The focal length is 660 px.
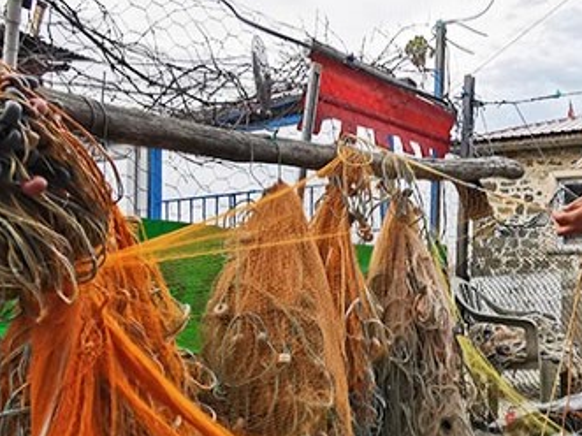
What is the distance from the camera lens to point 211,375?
1784 mm

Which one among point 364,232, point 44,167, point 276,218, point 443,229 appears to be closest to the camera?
point 44,167

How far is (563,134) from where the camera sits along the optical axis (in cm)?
663

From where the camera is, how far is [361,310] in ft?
7.44

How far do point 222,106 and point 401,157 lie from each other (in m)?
1.43

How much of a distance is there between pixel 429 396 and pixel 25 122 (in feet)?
6.58

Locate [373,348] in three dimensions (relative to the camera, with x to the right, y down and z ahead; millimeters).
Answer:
(296, 462, 2317)

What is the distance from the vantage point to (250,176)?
2.58 metres

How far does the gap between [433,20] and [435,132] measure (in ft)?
3.32

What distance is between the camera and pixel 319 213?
2225 millimetres

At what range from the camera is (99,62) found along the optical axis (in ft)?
9.45

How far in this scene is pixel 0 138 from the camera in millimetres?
897

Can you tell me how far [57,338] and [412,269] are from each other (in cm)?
169

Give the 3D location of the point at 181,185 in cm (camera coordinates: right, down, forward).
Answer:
(-69, -21, 432)

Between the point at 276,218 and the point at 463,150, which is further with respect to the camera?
the point at 463,150

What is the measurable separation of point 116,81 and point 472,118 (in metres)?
2.58

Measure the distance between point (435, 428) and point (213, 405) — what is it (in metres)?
1.08

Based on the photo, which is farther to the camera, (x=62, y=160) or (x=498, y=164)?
(x=498, y=164)

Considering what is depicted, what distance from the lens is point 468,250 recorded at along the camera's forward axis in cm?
383

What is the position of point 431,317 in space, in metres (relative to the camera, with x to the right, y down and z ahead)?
(0.56, 0.39, 2.56)

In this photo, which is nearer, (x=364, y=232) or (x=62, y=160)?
(x=62, y=160)

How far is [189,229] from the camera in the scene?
177cm

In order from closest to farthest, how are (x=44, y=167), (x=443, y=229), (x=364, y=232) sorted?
(x=44, y=167) → (x=364, y=232) → (x=443, y=229)
